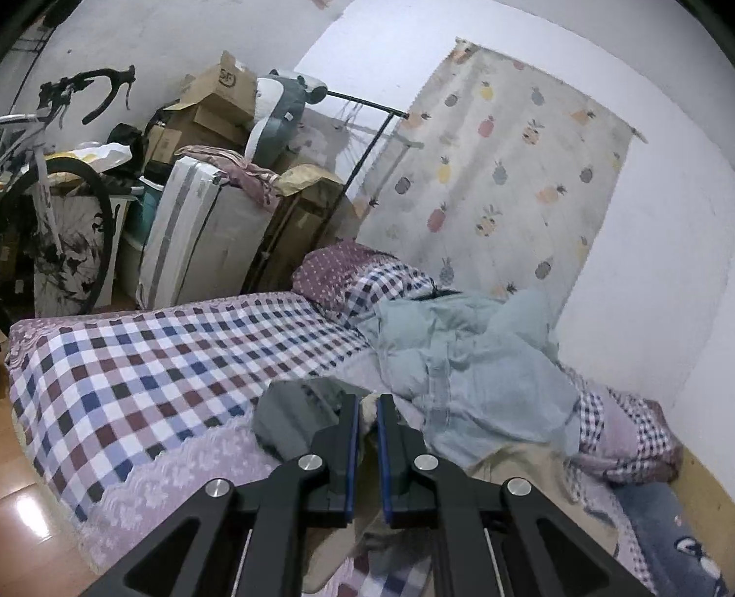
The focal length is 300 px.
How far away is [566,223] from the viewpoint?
4.052 feet

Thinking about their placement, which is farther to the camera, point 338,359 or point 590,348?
point 590,348

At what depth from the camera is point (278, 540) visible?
0.046 m

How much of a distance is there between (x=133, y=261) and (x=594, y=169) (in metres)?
2.309

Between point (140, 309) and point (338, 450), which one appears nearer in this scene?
point (338, 450)

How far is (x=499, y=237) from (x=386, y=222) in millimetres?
574

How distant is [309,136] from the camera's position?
1.472 metres

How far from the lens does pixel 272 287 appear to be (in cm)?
145.3

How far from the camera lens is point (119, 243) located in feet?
3.487

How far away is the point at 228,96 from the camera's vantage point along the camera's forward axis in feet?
3.292

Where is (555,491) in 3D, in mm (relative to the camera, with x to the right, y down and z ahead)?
(412, 403, 456)

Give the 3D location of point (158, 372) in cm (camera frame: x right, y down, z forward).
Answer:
(-29.8, 9.8, 34.5)

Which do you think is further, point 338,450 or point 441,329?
point 441,329

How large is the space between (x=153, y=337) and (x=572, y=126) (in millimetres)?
1941

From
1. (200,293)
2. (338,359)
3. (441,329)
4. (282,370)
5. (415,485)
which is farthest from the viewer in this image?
(200,293)

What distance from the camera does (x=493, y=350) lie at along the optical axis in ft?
2.420

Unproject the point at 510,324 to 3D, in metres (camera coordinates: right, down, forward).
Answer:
(0.404, 0.067, 0.781)

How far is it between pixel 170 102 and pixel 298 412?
1.575 m

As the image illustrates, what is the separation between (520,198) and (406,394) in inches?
45.77

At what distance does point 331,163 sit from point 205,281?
37.62 inches

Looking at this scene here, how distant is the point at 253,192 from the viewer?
1.028 meters

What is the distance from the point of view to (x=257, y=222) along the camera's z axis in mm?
1152

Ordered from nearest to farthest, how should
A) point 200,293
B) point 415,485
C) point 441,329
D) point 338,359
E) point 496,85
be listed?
point 415,485, point 338,359, point 441,329, point 200,293, point 496,85
